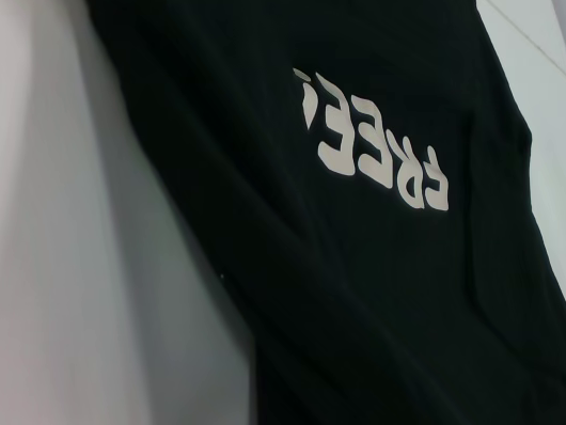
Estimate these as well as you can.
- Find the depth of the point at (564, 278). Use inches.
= 22.9
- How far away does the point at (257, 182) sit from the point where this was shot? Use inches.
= 9.2
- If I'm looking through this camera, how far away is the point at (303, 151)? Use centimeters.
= 30.4
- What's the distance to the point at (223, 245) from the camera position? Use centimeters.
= 23.3
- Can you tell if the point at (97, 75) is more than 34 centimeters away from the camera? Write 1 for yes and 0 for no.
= 0
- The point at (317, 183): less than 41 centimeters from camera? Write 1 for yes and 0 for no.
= 1
